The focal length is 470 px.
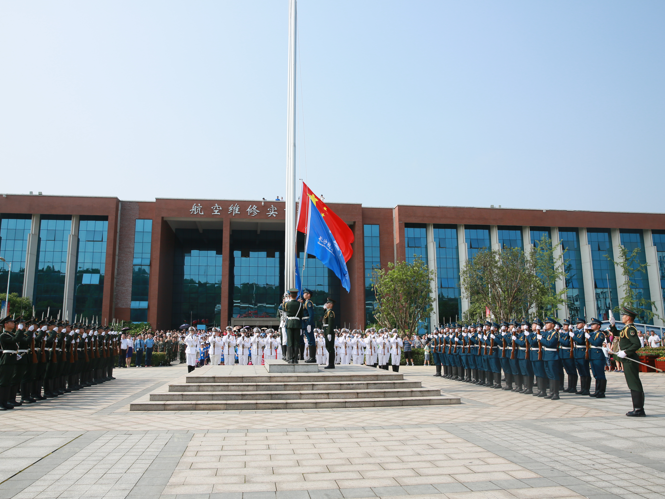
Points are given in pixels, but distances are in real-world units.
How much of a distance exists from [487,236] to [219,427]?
122 feet

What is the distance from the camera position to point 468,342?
13200 millimetres

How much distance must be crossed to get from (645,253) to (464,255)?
1719cm

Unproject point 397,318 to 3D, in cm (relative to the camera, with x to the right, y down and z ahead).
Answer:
(349, 371, 2519)

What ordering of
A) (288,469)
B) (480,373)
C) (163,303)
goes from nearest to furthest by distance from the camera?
(288,469), (480,373), (163,303)

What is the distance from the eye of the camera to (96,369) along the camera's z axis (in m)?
13.1

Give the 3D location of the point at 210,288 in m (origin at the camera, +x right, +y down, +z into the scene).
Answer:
(-10.37, 3.33, 39.06)

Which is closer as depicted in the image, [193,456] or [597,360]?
[193,456]

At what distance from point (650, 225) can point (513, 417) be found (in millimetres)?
42837

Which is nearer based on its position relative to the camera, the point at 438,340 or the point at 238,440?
the point at 238,440

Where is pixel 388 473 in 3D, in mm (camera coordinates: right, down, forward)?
(528, 2134, 4459)

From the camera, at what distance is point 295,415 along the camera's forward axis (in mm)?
7705

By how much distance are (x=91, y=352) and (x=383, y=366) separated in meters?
10.6

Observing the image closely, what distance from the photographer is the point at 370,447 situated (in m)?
5.48

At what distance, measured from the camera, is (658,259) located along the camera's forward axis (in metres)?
42.2

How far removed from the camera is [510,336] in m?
11.3

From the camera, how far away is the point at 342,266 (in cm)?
1193

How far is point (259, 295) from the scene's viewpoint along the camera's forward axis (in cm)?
3983

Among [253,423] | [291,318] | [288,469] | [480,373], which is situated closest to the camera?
[288,469]

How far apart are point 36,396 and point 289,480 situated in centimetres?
802

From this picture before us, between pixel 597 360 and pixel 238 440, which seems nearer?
pixel 238 440

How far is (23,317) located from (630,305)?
37.5 m

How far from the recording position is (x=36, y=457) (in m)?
4.91
